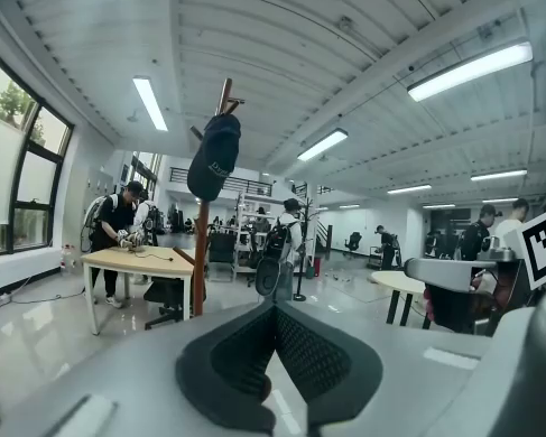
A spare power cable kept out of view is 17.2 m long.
Input: Check whether the distance from the camera to the point at 368,226 is below 3 meters. Return a boolean.
Output: false
Input: How much distance lies between the point at 225,90 and the cap @ 213,156, point to point in metres? Roughly is fine. Leave out the unit.
Output: 0.3
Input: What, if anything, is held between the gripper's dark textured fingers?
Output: Nothing
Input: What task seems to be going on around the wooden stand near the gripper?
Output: It looks like headwear is being hung on or taken off the stand.
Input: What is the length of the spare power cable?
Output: 17.2 m
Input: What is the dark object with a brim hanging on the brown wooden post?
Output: It is a dark baseball cap.
